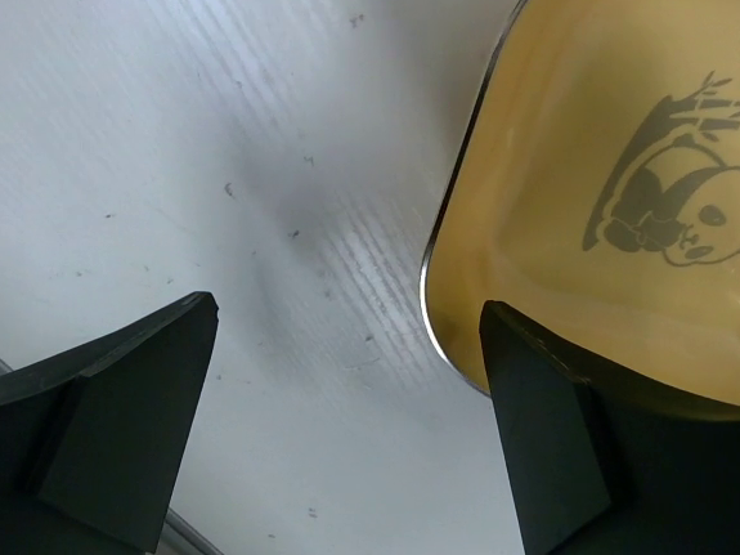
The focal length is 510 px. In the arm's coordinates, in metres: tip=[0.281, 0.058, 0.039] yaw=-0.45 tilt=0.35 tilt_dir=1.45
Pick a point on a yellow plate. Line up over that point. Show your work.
Yellow plate: at (613, 195)
Where the gripper would land: (358, 254)
Offset right in the picture ≈ 0.076 m
Offset up in the picture ≈ 0.029 m
Picture right, in the arm's axes = (cos(yaw), sin(yaw)) = (cos(-0.45), sin(-0.45)) = (0.900, -0.435)
Picture up, in the arm's axes = (-sin(yaw), cos(yaw)) = (0.435, 0.900)
Move = offset right · picture right + offset up · picture up = 0.076 · (0.900, -0.435) + 0.029 · (0.435, 0.900) = (0.081, -0.007) m
New position = tip + move = (0.281, 0.058) + (0.081, -0.007) = (0.362, 0.051) m
Length of the move = √(0.081² + (-0.007)²) = 0.081 m
Already lined up (within 0.02 m)? 0.081 ≥ 0.02, so no
